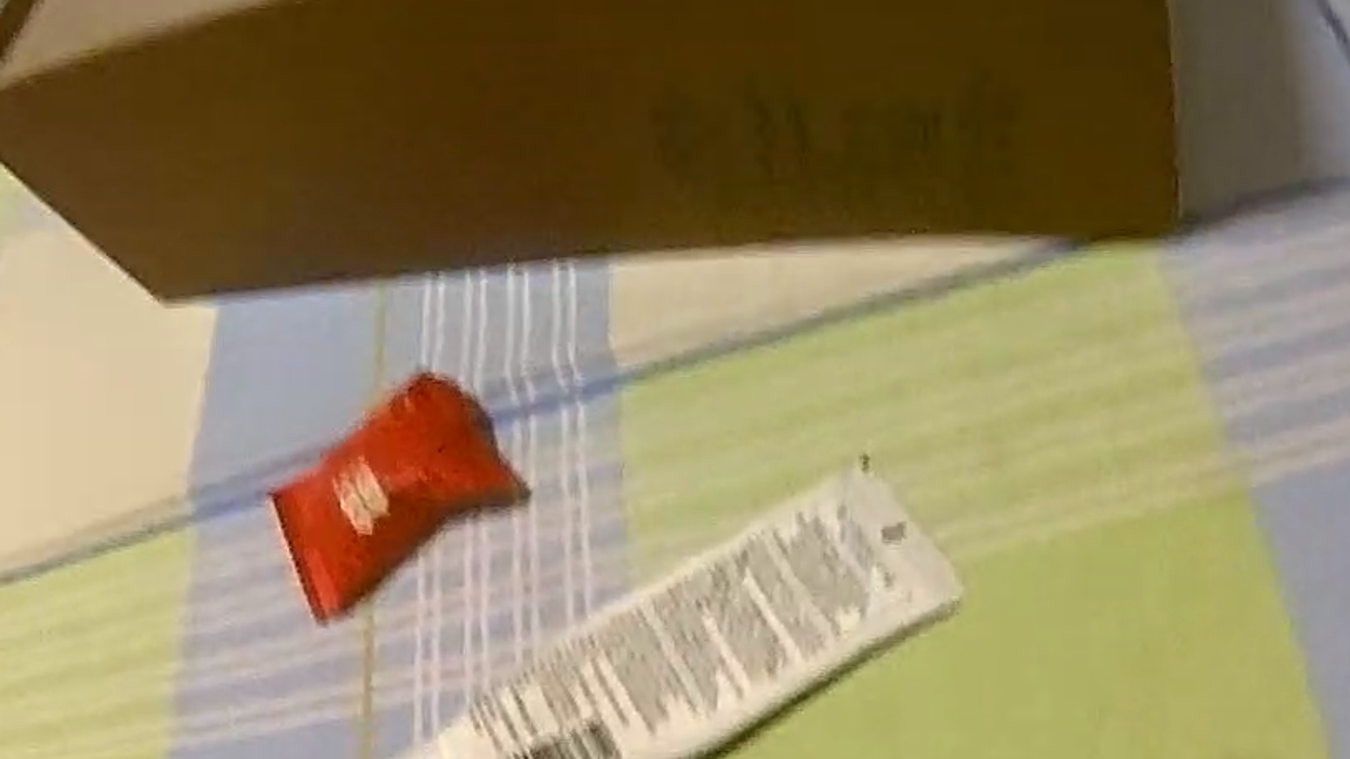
[request] In OpenGL-style texture coordinates with v = 0 at the bottom of the image, which has the smaller v, the white tube or the red snack packet at column 389, row 492?
[reply] The white tube.
[request] Which is safer from a crop that removes the bottom part of the photo, the white tube or the red snack packet at column 389, row 492?
[reply] The red snack packet.
[request] In a Ken Burns effect going from the white tube to the red snack packet at column 389, row 492, does the view drift left or right?
[reply] Left.
[request] If the white tube were pushed straight toward the red snack packet at column 389, row 492, which way would it move from the camera's view, left or right?
[reply] Left.
